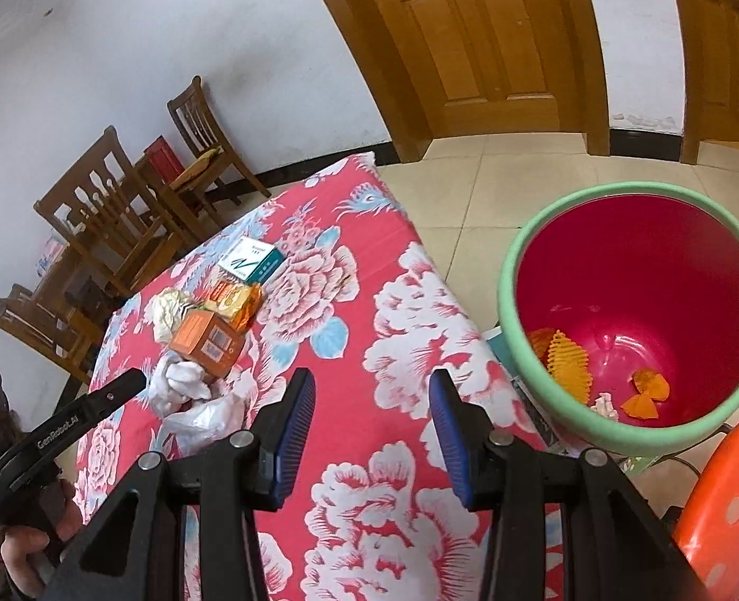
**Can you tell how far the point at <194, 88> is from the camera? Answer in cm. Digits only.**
133.7

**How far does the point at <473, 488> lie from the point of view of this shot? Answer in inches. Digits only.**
2.6

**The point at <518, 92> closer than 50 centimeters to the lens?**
no

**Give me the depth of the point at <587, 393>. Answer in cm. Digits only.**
32.8

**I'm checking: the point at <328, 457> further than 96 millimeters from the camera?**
yes

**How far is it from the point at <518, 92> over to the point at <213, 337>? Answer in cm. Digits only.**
150.4

